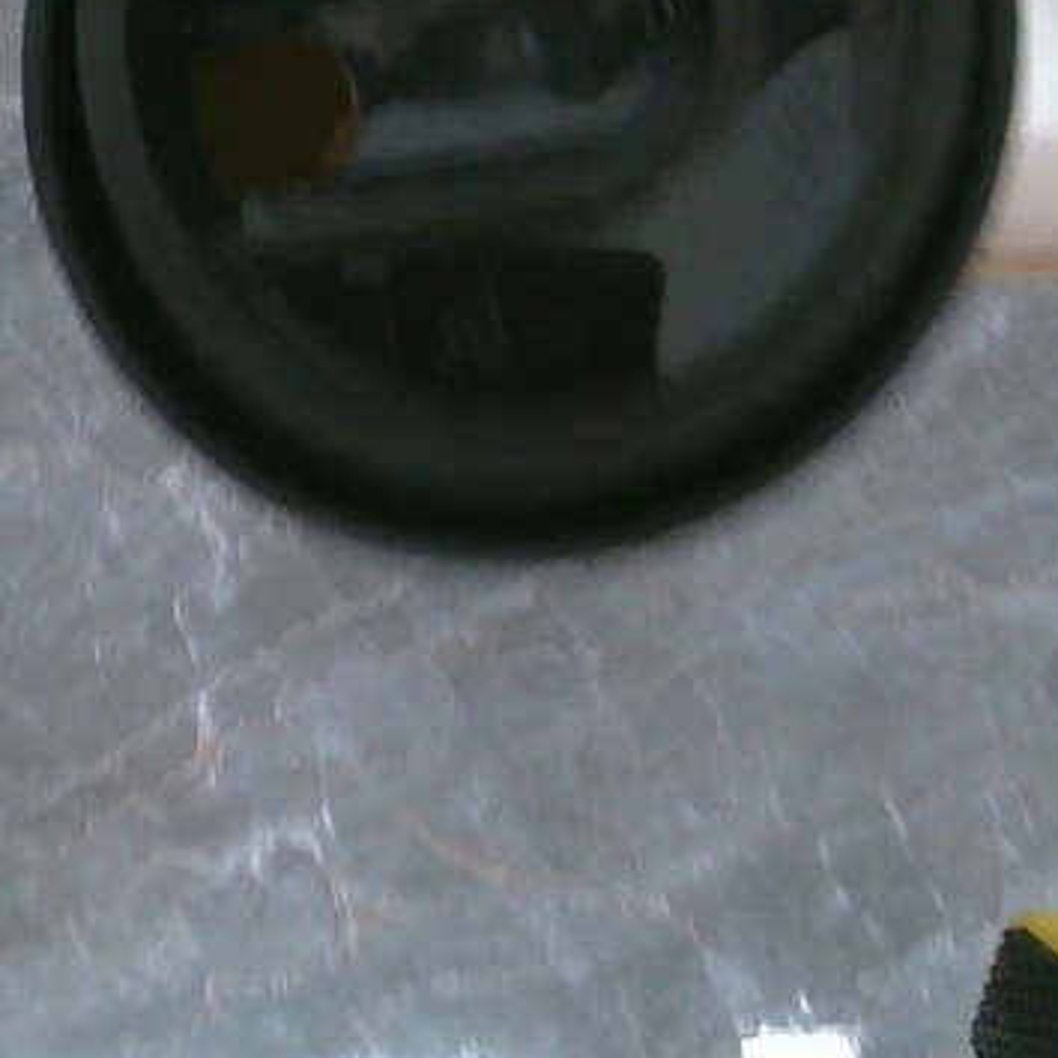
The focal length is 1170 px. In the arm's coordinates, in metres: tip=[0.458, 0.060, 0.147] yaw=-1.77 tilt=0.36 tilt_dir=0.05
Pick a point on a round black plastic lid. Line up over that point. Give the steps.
Round black plastic lid: pixel (512, 174)
Where the gripper would land: (461, 638)
Error right in the image ≈ 0.009 m
Error up in the image ≈ 0.063 m
Image right, in the arm's axes = (cos(yaw), sin(yaw)) = (cos(-1.77), sin(-1.77)) = (-0.198, -0.980)
Image up, in the arm's axes = (-sin(yaw), cos(yaw)) = (0.980, -0.198)
Move = error right * image right + error up * image up = 0.009 * (-0.198, -0.980) + 0.063 * (0.980, -0.198) = (0.060, -0.021) m
Goal = tip + move = (0.458, 0.060) + (0.060, -0.021) = (0.518, 0.039) m
Length of the move = sqrt(0.060^2 + (-0.021)^2) = 0.064 m
Lined up before moving (within 0.02 m)? 0.064 >= 0.02, so no
